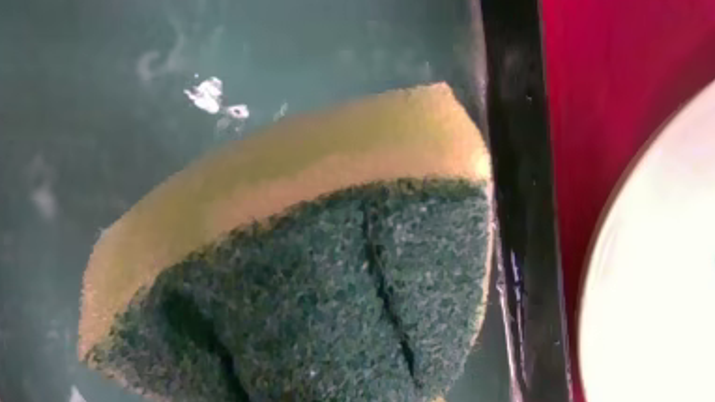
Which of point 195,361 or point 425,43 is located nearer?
point 195,361

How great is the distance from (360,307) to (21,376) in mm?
162

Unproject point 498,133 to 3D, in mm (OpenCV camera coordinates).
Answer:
(43, -20, 188)

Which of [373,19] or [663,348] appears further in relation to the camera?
[663,348]

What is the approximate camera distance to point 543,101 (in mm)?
172

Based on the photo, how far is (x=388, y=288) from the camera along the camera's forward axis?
0.086m

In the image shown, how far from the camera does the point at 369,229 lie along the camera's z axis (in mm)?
83

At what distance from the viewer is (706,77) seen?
197 mm

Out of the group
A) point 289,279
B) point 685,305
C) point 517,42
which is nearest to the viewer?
point 289,279

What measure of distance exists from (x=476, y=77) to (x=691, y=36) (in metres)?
0.073

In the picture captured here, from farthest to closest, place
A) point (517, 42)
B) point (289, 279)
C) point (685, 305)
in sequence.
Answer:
point (685, 305) → point (517, 42) → point (289, 279)

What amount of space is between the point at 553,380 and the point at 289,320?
0.143 metres

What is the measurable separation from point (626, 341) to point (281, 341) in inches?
6.46

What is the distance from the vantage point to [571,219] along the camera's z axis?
201mm

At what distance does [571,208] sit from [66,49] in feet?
0.534

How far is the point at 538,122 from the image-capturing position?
0.175m

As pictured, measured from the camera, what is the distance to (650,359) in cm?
21.0

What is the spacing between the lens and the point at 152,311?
7.7 cm

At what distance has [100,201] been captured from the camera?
7.35 inches

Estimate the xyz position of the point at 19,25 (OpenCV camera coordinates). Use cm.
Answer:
(-9.6, -5.0, 17.5)

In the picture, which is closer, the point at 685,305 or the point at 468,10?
the point at 468,10

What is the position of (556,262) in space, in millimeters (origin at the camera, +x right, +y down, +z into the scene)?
(59, 19, 179)
